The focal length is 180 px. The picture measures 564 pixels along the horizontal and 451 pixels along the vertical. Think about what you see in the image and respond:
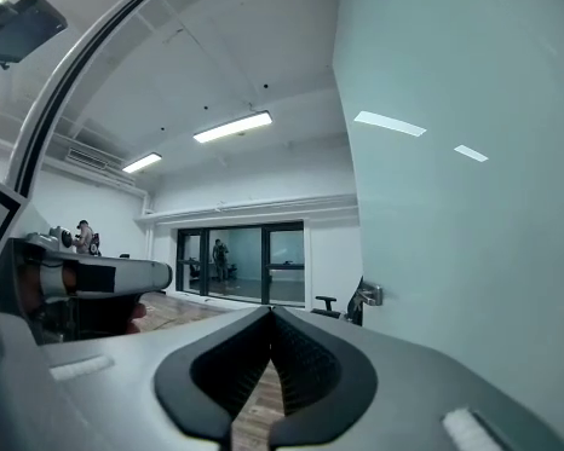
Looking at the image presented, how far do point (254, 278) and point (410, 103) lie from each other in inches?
148.46

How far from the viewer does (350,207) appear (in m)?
3.000

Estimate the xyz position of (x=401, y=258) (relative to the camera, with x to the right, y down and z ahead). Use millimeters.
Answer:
(341, 94, 467)

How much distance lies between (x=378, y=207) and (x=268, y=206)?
268.1 centimetres

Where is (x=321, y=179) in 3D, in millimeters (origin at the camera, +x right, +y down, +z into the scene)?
(680, -794, 3058)

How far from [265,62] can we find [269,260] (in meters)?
3.287

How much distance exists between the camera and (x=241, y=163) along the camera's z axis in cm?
357.6

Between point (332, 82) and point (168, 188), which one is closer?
point (332, 82)

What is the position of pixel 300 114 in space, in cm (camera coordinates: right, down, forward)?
(29.9, -174.0, 258.0)

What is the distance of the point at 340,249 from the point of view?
3.001 meters

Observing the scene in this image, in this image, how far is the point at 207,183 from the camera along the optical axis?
375.9 cm

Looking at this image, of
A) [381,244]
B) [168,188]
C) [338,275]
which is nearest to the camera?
[381,244]

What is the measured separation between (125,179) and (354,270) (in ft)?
17.328

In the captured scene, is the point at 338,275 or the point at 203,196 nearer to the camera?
the point at 338,275

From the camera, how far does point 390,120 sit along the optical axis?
1.486ft

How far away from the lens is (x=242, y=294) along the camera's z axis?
3.736 m

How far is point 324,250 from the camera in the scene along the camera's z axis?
3088 millimetres

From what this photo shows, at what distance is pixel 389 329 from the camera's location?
0.509 m

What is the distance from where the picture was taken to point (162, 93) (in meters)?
1.971

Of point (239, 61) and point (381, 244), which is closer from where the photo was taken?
point (381, 244)

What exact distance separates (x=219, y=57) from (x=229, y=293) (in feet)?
13.649

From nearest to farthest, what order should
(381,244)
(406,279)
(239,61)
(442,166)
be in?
1. (442,166)
2. (406,279)
3. (381,244)
4. (239,61)

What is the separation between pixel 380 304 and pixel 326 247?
2571 millimetres
